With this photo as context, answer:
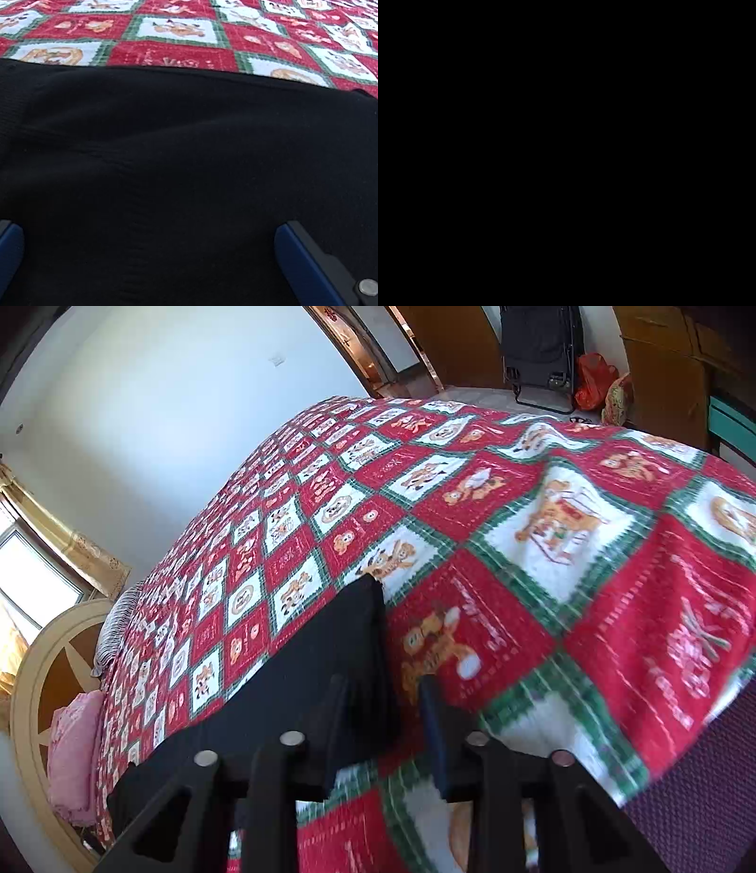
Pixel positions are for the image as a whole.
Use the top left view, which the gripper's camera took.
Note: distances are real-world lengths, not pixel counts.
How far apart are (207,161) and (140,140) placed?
3.0cm

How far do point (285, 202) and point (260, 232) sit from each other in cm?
1.8

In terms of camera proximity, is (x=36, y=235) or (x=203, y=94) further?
(x=203, y=94)

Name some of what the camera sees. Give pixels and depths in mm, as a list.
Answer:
- bed [185,0]: 405 mm

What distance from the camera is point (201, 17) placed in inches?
12.76

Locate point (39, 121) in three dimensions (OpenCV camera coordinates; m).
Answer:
(-0.068, -0.014, 0.126)

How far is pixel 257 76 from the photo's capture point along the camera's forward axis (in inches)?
6.53

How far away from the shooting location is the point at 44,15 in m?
0.294

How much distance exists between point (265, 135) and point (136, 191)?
0.217 ft

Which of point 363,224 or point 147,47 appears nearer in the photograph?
point 363,224

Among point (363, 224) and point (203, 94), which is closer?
point (363, 224)

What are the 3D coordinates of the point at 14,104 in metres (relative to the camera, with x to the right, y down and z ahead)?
(-0.085, -0.024, 0.128)

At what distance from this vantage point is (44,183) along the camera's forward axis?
0.349 feet

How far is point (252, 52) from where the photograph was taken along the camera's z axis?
0.255 m

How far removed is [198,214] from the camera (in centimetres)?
11.0

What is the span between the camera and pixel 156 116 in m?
0.137

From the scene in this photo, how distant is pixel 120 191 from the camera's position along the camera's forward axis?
0.110 meters
